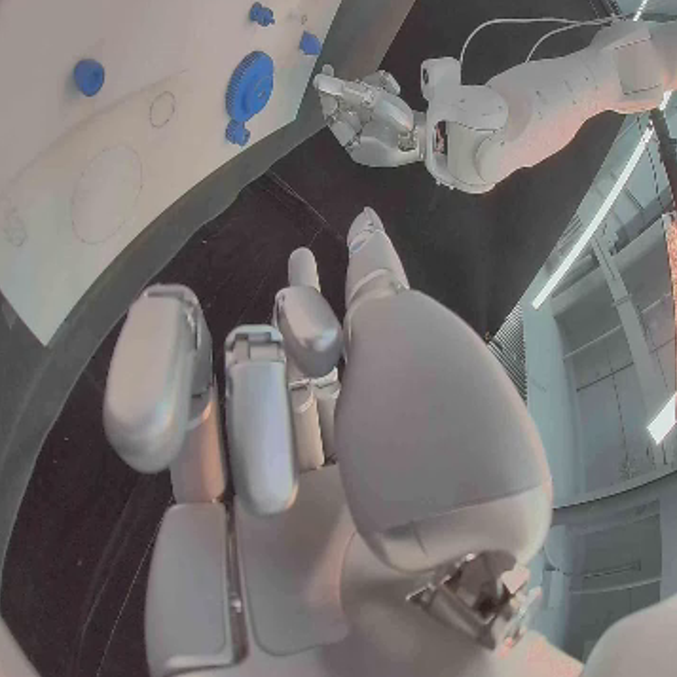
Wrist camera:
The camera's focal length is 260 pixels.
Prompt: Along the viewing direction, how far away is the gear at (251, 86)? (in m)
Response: approximately 0.18 m

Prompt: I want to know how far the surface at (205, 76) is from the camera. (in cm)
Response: approximately 15 cm

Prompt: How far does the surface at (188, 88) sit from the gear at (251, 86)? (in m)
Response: approximately 0.06 m

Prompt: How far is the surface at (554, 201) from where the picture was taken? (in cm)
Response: approximately 84 cm

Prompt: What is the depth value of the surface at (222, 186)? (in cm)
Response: approximately 29 cm

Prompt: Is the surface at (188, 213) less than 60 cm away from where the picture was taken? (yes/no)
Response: yes

